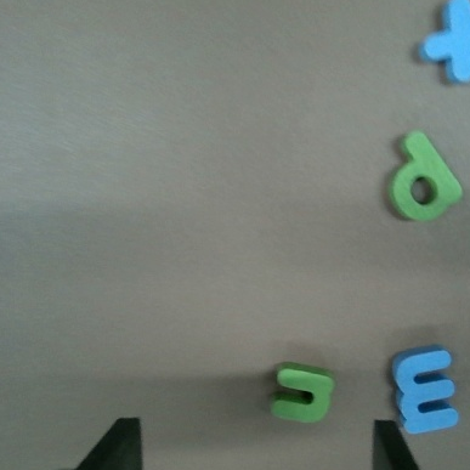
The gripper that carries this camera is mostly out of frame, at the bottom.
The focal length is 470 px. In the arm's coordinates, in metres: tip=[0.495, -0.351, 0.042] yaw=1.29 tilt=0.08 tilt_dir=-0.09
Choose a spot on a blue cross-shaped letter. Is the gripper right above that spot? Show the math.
Blue cross-shaped letter: at (453, 45)
Where the gripper would land: (260, 399)
Gap right in the picture ≈ 0.075 m
Gap up in the picture ≈ 0.142 m
Picture right, in the arm's axes = (cos(yaw), sin(yaw)) = (cos(1.29), sin(1.29)) = (0.277, 0.961)
Picture up, in the arm's axes = (-sin(yaw), cos(yaw)) = (-0.961, 0.277)
Move = gap right × picture right + gap up × picture up = 0.075 × (0.277, 0.961) + 0.142 × (-0.961, 0.277) = (-0.116, 0.111) m
Goal = tip + move = (0.495, -0.351) + (-0.116, 0.111) = (0.379, -0.240) m
Distance to move = √((-0.116)² + 0.111²) = 0.161 m
Lined up (within 0.02 m)? 0.161 ≥ 0.02, so no
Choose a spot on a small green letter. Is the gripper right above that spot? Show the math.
Small green letter: at (315, 381)
Where the gripper would land: (260, 399)
Gap right in the picture ≈ 0.023 m
Gap up in the picture ≈ 0.011 m
Picture right, in the arm's axes = (cos(yaw), sin(yaw)) = (cos(1.29), sin(1.29)) = (0.277, 0.961)
Picture up, in the arm's axes = (-sin(yaw), cos(yaw)) = (-0.961, 0.277)
Move = gap right × picture right + gap up × picture up = 0.023 × (0.277, 0.961) + 0.011 × (-0.961, 0.277) = (-0.004, 0.025) m
Goal = tip + move = (0.495, -0.351) + (-0.004, 0.025) = (0.491, -0.326) m
Distance to move = √((-0.004)² + 0.025²) = 0.025 m
Lined up (within 0.02 m)? 0.025 ≥ 0.02, so no
